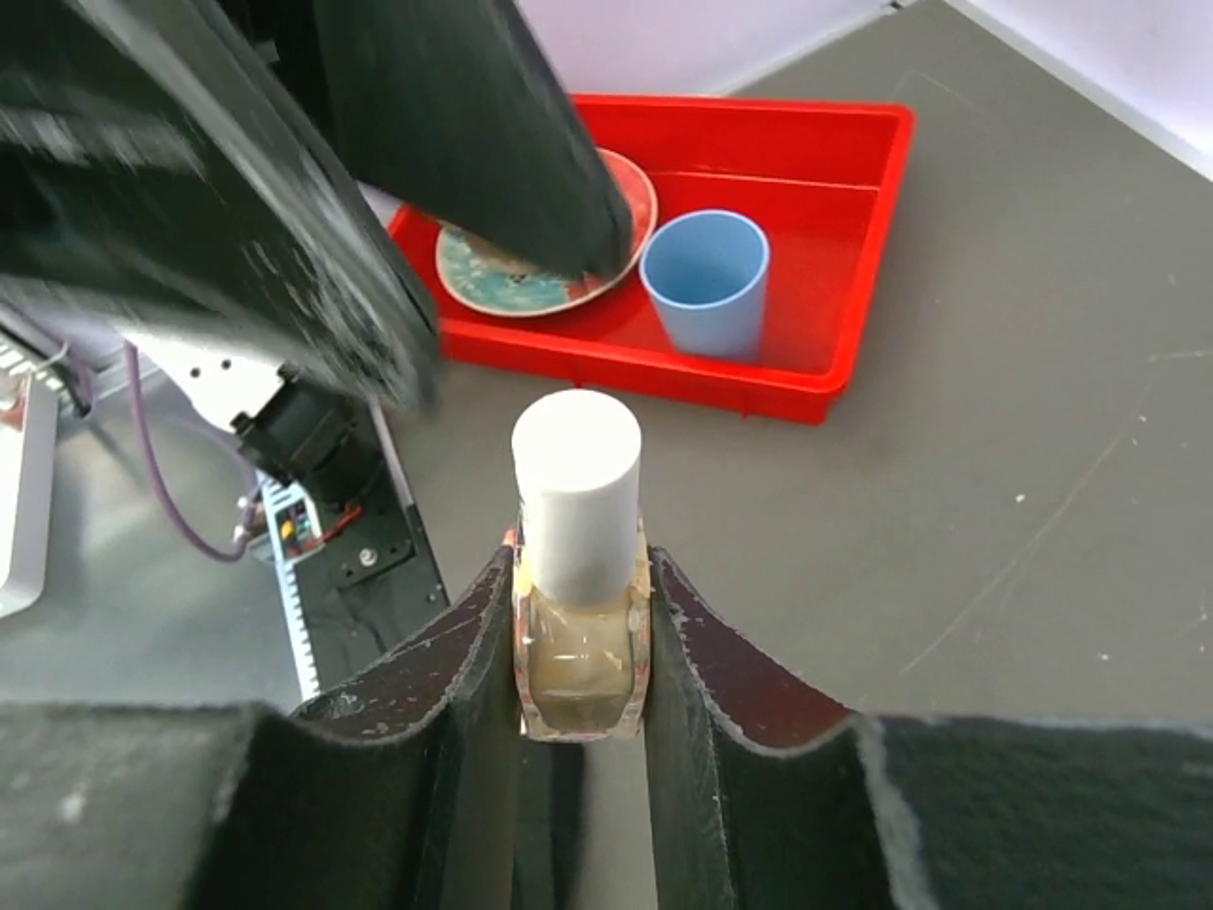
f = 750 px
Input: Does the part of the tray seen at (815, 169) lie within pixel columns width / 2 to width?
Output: yes
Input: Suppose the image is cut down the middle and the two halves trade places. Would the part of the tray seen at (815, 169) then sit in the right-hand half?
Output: no
